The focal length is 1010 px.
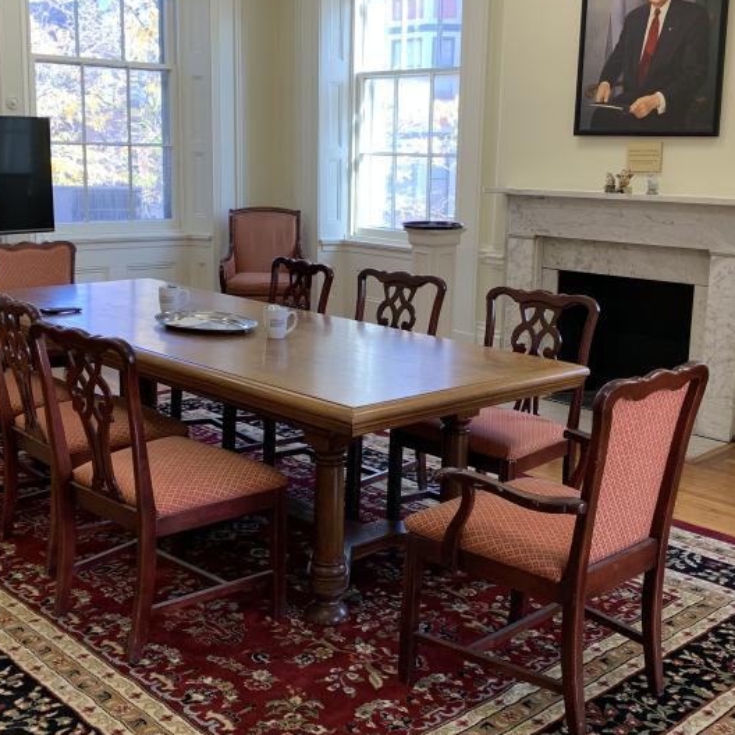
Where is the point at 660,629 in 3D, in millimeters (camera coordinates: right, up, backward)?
(763, -683, -2633)

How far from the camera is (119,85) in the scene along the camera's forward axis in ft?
21.8

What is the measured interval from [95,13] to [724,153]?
4047 mm

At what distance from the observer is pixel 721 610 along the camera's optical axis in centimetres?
308

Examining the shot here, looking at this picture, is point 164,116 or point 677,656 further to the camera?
point 164,116

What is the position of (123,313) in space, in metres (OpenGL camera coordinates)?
(-0.92, 0.20, -3.82)

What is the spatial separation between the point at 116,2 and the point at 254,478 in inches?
188

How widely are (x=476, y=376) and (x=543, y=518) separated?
0.59 meters

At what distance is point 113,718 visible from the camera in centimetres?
239

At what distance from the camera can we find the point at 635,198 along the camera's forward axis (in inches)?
195

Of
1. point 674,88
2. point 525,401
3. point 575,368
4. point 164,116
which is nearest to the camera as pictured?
point 575,368

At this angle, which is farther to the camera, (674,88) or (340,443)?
(674,88)

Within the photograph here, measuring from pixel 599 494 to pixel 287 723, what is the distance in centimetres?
91

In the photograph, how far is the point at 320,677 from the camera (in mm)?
2600

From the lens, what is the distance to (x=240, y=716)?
242cm

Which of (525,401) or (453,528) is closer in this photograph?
(453,528)

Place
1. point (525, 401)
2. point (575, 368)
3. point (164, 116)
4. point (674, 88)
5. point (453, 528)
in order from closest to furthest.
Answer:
point (453, 528)
point (575, 368)
point (525, 401)
point (674, 88)
point (164, 116)

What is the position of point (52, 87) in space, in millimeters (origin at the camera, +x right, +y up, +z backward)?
(-1982, 1764, -6305)

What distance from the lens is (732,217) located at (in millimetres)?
4656

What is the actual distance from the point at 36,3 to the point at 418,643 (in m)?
5.09

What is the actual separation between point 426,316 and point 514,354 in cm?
208

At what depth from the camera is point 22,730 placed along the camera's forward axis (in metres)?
2.34

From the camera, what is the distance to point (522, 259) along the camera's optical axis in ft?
18.5
